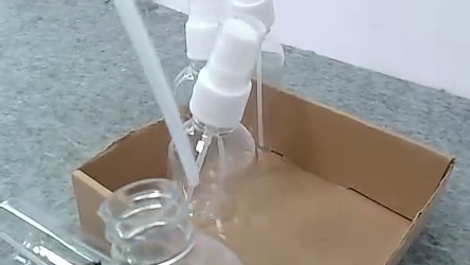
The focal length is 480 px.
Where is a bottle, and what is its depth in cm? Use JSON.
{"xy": [222, 144], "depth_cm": 22.4}
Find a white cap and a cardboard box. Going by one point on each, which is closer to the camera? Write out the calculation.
White cap: pixel (222, 86), depth ~ 19.1 cm
Cardboard box: pixel (347, 191), depth ~ 31.8 cm
Comparison: 19.1 < 31.8
Closer: white cap
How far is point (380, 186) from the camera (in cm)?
29.7
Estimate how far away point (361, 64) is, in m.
0.457
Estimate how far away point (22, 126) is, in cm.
38.2
